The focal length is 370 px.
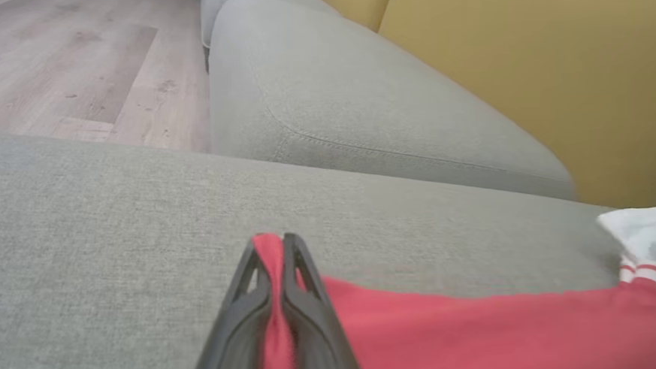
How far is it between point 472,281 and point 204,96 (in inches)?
50.79

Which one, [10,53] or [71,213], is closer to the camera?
[71,213]

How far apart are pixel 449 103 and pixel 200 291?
615 millimetres

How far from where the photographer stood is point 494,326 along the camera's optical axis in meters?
0.168

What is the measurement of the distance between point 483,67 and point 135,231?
97.5 cm

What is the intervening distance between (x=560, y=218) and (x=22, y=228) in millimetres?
407

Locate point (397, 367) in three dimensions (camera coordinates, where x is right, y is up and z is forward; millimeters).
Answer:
(25, -67, 132)

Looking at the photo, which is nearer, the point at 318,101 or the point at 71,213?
the point at 71,213

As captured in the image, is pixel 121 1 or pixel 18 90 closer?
pixel 18 90

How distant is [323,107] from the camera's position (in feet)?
1.660

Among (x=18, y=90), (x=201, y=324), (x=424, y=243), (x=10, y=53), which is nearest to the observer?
(x=201, y=324)

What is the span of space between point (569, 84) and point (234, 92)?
626 mm

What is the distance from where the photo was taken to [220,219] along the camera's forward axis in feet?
0.642

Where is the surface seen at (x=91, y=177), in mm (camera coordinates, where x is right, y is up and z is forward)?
(-139, 5, 199)

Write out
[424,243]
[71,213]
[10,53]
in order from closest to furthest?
[71,213], [424,243], [10,53]

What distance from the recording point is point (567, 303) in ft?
0.670

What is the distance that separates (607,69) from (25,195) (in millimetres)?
855

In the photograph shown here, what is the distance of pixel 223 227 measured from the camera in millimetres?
190

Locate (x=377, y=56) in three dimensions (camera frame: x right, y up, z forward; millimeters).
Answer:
(101, 266, 812)

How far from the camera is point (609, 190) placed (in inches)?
26.43

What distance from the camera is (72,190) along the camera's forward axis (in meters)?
0.182

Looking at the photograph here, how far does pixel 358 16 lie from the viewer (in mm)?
1659

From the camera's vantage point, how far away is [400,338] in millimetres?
144
